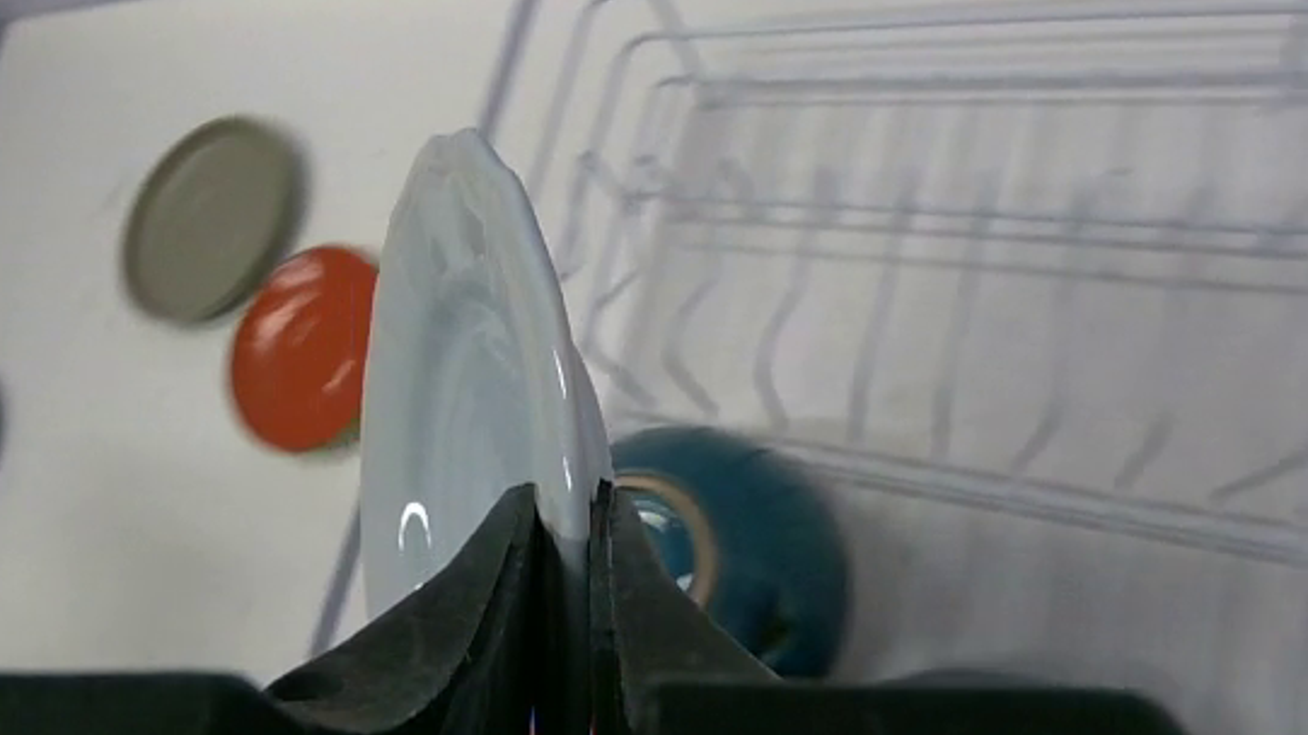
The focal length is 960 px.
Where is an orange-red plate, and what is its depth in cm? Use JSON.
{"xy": [301, 339], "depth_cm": 53.4}
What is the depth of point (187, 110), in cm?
66.7
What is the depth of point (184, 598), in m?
0.53
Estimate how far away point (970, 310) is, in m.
0.38
